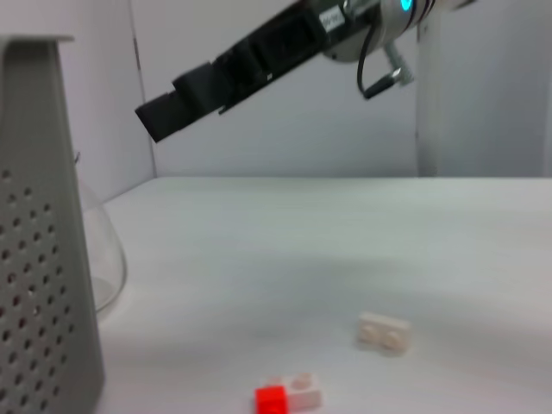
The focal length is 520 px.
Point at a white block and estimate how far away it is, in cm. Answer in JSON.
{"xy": [388, 332], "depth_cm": 32.5}
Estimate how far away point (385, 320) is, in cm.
33.1
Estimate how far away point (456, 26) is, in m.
0.69
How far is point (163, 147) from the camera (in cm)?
80.9
